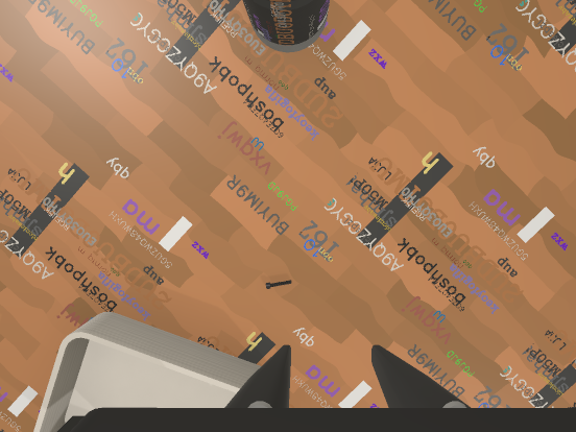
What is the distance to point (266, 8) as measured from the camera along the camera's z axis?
0.631 ft

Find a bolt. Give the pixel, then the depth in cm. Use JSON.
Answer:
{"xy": [277, 284], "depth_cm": 27.4}

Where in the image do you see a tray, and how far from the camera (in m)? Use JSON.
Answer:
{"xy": [130, 377], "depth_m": 0.288}

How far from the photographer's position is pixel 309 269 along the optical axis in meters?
0.275

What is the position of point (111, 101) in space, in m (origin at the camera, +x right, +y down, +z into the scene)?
(-0.124, -0.080, 0.268)

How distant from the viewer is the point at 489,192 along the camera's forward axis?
0.263 meters

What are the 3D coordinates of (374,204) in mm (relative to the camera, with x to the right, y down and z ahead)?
(62, -8, 267)

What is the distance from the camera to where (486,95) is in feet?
0.837

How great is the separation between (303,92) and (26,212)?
0.219 metres

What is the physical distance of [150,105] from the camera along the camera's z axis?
10.50 inches

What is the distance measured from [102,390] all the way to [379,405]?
0.698ft

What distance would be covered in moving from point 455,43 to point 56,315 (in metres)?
0.348

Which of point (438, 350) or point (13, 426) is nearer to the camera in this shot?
point (438, 350)

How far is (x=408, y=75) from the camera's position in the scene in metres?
0.256

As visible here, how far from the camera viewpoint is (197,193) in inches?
10.72

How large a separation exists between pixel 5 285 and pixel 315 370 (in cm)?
24.2

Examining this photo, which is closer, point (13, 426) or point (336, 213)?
point (336, 213)

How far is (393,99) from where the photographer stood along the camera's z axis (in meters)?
0.258
